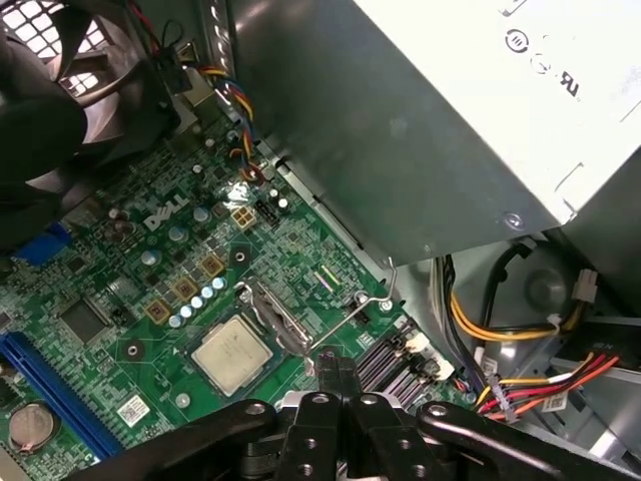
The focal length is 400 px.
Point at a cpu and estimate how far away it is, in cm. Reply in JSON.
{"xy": [232, 353], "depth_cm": 21.2}
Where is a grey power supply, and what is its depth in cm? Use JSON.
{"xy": [421, 131], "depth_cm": 11.4}
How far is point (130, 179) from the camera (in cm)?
22.3
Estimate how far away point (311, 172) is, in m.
0.219
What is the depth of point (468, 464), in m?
0.096
